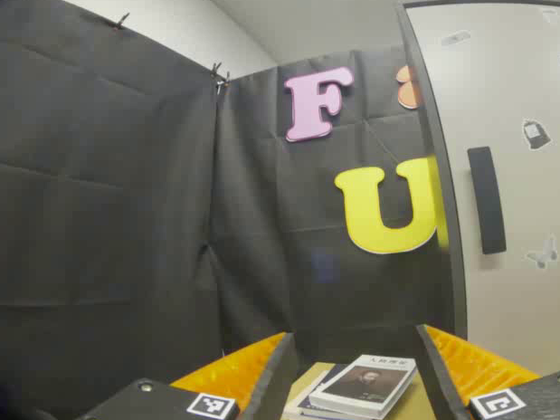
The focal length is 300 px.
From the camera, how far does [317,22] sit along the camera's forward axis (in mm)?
2104

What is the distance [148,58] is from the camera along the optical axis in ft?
3.050

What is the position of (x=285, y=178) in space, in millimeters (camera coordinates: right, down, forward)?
(19, -133, 1095)

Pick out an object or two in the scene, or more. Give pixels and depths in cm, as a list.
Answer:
- books (359,388): 54.8 cm

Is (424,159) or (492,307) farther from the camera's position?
(424,159)

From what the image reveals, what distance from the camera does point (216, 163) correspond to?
3.906 ft

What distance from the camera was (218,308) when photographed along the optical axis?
1104 millimetres

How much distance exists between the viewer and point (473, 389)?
0.069 meters

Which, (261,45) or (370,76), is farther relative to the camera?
(261,45)

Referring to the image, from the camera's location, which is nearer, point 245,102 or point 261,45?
point 245,102

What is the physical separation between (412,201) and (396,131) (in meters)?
0.305

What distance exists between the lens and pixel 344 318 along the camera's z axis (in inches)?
37.38

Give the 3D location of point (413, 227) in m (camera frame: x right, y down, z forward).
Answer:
(0.429, 0.070, 0.861)

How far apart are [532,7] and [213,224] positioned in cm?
126.0

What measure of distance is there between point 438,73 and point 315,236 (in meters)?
0.766

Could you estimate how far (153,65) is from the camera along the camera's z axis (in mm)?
956

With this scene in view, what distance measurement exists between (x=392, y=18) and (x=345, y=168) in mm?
2089

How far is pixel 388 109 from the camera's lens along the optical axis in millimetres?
972
